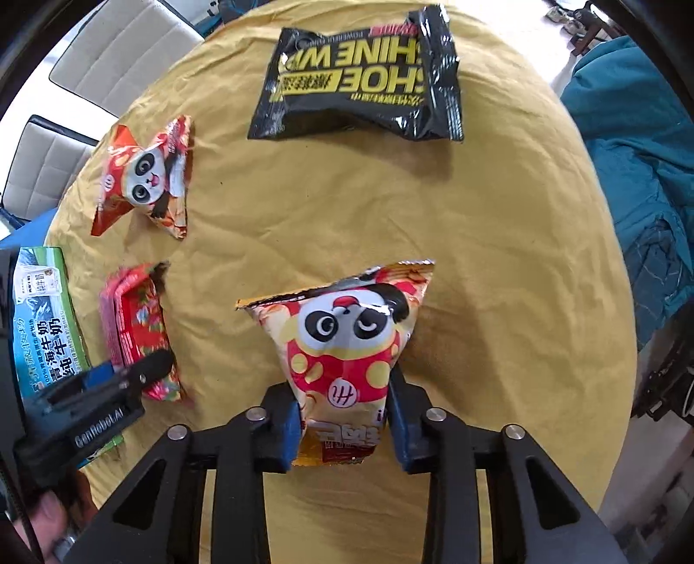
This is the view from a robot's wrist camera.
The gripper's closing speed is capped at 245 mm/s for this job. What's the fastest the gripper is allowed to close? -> 245 mm/s
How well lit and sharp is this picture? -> It is brightly lit and mostly clear, with wide-angle distortion and dark corners.
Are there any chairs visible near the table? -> Yes, at the upper left.
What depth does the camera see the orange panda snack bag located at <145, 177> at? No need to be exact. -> 13 centimetres
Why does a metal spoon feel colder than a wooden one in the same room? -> Metal conducts heat away from your hand faster than wood does.
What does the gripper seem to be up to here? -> It seems to be picking up or moving a small snack packet over a covered table.
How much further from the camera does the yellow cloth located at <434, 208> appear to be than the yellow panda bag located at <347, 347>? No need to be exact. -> 4 centimetres
